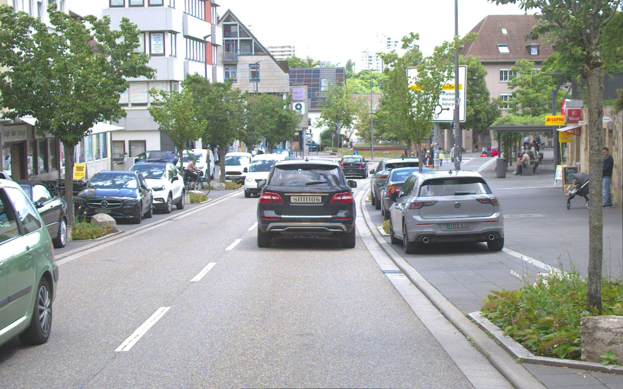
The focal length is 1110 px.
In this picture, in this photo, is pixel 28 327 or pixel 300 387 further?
pixel 28 327

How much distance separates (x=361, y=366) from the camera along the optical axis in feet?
28.6

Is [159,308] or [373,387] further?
[159,308]

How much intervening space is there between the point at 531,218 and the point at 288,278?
48.0ft

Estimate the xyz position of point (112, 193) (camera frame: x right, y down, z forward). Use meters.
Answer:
(-5.38, 0.07, 30.34)

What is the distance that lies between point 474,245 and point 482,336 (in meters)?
9.10

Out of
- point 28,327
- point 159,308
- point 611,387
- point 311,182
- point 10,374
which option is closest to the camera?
point 611,387

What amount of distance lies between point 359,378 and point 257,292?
229 inches

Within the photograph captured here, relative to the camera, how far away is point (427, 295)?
45.3ft

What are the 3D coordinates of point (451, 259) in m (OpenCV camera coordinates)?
(2.38, 1.15, 18.66)

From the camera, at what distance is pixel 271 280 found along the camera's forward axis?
15.3 m

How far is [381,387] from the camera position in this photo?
311 inches

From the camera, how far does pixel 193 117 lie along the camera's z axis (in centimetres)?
4328

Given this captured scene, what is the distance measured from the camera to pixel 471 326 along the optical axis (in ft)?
35.2

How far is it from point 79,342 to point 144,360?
49.5 inches

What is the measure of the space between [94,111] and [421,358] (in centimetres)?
1816

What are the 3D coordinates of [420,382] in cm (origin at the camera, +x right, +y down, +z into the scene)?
(81, 139, 806)

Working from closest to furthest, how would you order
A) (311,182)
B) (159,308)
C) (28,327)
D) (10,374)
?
1. (10,374)
2. (28,327)
3. (159,308)
4. (311,182)

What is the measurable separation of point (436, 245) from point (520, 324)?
9769 mm

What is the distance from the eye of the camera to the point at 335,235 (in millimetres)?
20944

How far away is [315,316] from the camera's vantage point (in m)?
11.8

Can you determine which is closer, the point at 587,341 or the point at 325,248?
the point at 587,341

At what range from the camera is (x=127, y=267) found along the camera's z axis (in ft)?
58.5
